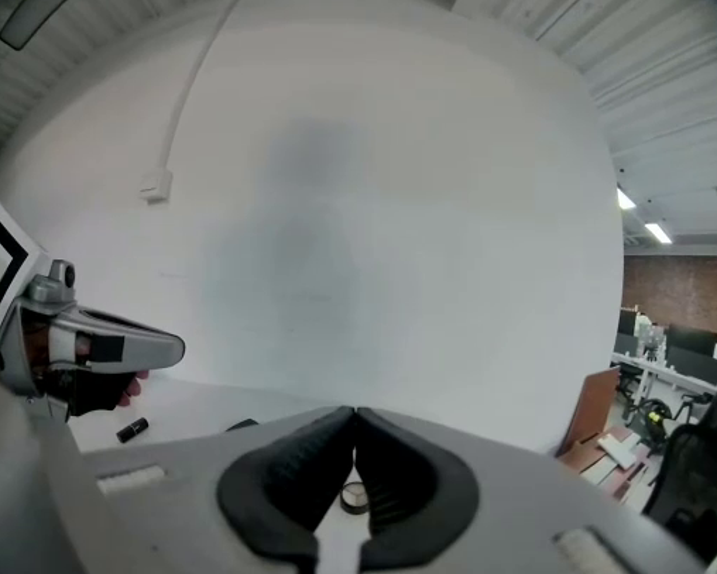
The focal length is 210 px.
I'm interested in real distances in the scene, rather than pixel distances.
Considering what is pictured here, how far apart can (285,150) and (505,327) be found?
82.2cm

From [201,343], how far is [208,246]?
0.886 feet

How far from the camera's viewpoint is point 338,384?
537 mm

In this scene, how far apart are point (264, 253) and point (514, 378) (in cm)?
86.7

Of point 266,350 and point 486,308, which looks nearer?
point 266,350

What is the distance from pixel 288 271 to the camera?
0.521 m

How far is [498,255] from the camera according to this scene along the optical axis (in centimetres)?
57.2

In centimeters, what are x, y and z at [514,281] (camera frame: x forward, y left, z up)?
(57.9, -48.4, 2.4)

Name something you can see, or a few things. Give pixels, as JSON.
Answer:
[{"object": "round pot", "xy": [352, 497]}, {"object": "tube", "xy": [131, 432]}]

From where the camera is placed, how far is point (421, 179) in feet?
1.787

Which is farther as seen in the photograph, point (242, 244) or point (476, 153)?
point (476, 153)

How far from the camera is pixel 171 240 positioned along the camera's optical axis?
19.14 inches

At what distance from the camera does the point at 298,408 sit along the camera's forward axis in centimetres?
47.0

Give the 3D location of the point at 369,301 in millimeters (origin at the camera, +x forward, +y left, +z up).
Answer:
(540, -27, -36)

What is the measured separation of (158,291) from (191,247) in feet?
0.562

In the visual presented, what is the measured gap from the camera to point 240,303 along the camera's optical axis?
20.15 inches

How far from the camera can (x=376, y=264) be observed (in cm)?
54.0
